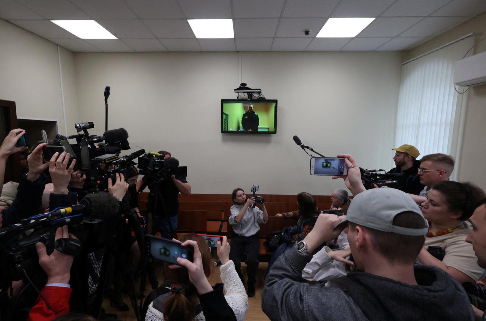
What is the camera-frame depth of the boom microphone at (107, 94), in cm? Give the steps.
Opposite edges: (107, 85), (106, 102)
True size parallel to the image plane ~ 14.8 cm
Apparent size = sqrt((107 - 106)**2 + (102 - 85)**2) = 17 px
Focal length ~ 210 px
Depth = focal length * true size / apparent size = 210 * 14.8 / 17 = 182.8 cm
